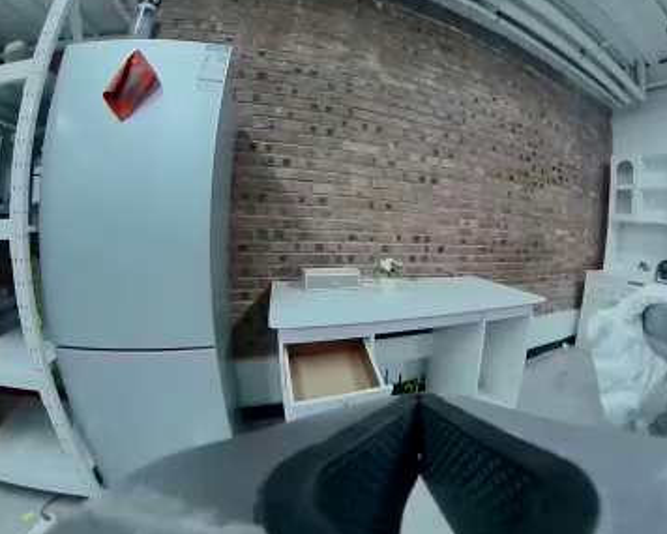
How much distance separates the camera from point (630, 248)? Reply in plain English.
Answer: It's about 1.74 meters away.
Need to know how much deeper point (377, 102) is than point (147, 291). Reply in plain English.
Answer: It's 0.62 meters farther away.
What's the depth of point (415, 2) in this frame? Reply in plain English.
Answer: Roughly 1.27 meters.
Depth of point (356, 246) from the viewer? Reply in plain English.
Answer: Estimated at 1.46 meters.
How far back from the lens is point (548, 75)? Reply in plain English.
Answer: Roughly 1.55 meters from the viewpoint.
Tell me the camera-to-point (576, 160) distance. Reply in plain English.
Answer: About 1.74 meters.
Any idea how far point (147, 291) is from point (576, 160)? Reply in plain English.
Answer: Around 2.90 meters, point to point.
